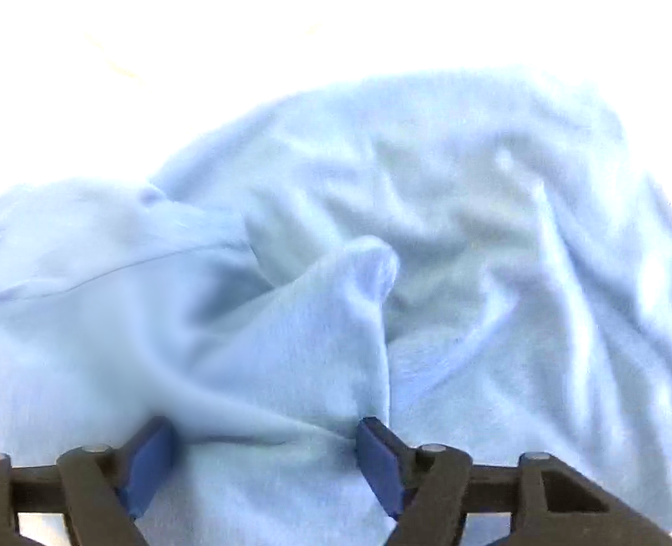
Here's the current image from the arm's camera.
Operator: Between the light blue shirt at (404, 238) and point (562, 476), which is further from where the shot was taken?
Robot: The light blue shirt at (404, 238)
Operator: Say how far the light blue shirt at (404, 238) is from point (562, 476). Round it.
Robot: About 10 centimeters
